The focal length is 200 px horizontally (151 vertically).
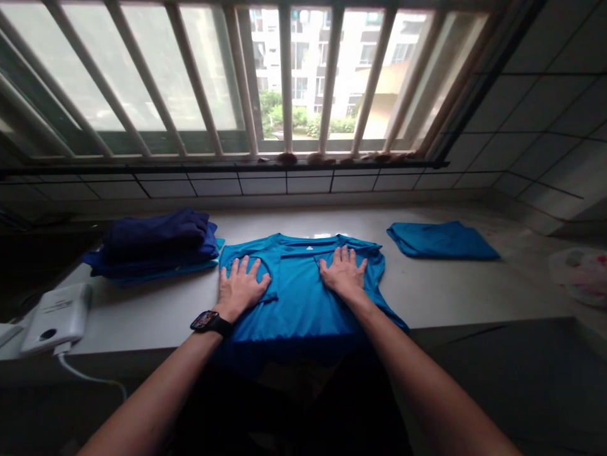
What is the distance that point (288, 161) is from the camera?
0.595 metres

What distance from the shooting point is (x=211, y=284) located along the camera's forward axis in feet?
1.405

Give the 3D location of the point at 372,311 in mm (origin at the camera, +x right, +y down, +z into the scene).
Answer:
(113, 184, 329)

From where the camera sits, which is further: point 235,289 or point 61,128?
point 61,128

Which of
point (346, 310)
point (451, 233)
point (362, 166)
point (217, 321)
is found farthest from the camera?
point (362, 166)

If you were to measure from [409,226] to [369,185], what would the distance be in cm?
23.2

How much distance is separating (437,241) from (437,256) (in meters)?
0.065

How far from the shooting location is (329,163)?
2.025ft

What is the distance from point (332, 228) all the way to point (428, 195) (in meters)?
0.395

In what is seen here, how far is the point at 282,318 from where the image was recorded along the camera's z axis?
360 mm

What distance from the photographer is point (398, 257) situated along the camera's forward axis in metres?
0.511

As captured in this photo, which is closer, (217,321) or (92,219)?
(217,321)

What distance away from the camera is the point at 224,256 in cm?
48.4

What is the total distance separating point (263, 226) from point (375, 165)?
17.00 inches

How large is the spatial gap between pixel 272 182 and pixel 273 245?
0.278m

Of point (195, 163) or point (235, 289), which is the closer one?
point (235, 289)

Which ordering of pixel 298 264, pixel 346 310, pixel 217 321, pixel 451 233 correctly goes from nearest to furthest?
pixel 217 321, pixel 346 310, pixel 298 264, pixel 451 233

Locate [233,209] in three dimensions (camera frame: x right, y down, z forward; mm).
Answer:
(-238, -83, 667)

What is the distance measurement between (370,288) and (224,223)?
1.608 ft

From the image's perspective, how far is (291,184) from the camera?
26.03 inches

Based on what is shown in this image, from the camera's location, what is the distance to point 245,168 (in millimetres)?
596

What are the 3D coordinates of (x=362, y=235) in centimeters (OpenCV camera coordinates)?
(17.8, 3.0, 61.4)

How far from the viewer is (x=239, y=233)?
61.9 cm
